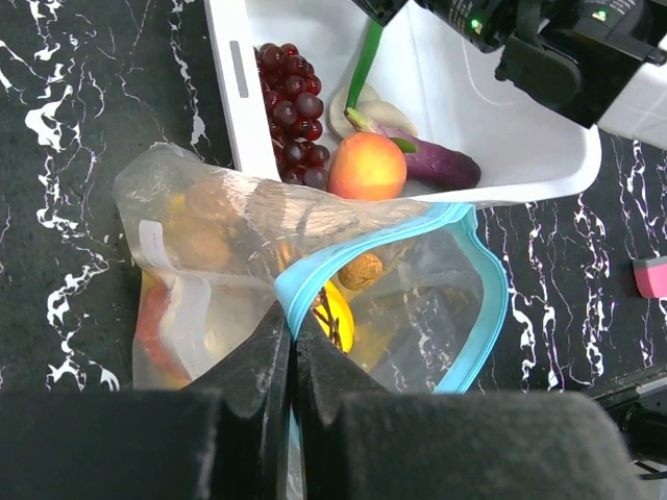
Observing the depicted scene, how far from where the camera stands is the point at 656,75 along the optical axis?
26.8cm

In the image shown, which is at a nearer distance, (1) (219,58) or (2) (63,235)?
(1) (219,58)

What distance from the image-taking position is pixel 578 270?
1.925ft

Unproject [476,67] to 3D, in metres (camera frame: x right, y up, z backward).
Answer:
(0.150, 0.193, -0.488)

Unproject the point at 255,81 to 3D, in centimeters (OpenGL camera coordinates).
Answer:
(-4.9, 10.5, -27.8)

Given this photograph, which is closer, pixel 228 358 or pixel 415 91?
pixel 228 358

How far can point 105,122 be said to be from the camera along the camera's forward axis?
14.64 inches

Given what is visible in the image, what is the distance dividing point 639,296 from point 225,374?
69.3 centimetres

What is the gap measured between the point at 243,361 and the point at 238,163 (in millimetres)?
198

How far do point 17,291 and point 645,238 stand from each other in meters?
0.746

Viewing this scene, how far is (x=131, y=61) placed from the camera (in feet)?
1.268

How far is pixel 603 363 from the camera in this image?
58.7cm

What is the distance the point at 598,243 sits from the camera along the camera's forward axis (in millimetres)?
607

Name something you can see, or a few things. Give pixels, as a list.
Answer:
- zip-top bag (211, 251)

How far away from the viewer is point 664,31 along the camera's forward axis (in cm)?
27.7

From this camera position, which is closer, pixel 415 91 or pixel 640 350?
pixel 415 91

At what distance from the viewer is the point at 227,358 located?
94 mm

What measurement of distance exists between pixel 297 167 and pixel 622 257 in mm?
485
